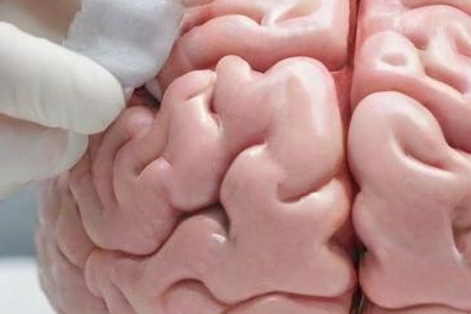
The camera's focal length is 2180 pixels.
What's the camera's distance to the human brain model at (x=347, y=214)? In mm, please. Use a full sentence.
From where the picture was taken, the human brain model at (x=347, y=214) is about 492 mm away.
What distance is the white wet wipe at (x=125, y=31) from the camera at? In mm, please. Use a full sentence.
In this image, the depth of the white wet wipe at (x=125, y=31) is roughly 518 mm.
